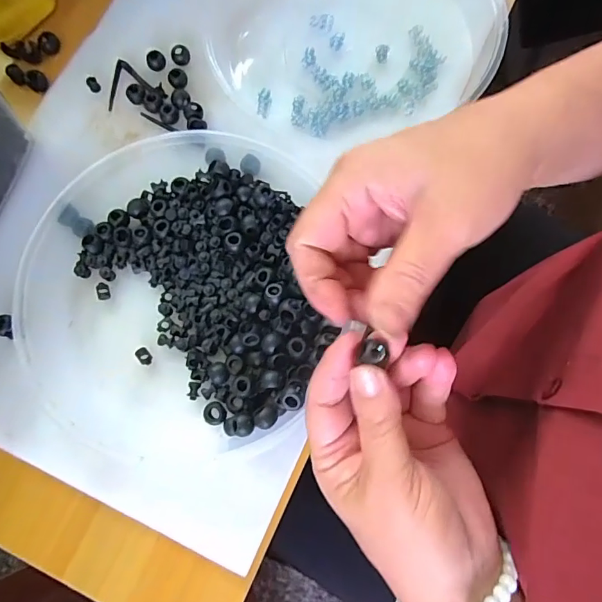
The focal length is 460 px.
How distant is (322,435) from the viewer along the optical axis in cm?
23.1

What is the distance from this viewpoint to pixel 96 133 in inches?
15.59

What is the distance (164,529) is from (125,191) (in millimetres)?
248

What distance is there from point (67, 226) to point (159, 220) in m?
0.075

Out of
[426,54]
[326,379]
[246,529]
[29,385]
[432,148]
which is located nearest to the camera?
[432,148]

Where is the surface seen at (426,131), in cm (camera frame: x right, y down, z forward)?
(5.4, -7.4, 20.0)

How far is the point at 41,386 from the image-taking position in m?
0.333

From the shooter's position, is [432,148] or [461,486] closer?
[432,148]

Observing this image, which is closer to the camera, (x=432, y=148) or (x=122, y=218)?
(x=432, y=148)

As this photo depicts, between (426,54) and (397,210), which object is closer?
(397,210)

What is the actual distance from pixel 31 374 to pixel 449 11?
1.507 ft

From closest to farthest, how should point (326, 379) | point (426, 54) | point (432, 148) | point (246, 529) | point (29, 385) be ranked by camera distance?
point (432, 148), point (326, 379), point (246, 529), point (29, 385), point (426, 54)

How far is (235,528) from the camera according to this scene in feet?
0.987

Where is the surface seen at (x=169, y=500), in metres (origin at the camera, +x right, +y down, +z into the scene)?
(-0.088, 0.134, 0.305)

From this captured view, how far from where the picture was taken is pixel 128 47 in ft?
1.342

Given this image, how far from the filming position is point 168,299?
34.0 centimetres

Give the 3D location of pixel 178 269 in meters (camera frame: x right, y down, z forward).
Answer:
(-0.091, -0.023, 0.343)

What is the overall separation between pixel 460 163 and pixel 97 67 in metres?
0.356

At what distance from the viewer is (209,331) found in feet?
1.083

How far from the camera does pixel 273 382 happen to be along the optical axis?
29.9 centimetres

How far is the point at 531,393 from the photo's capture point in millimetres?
246

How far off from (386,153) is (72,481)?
0.954 ft

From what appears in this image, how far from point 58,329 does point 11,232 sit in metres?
0.104
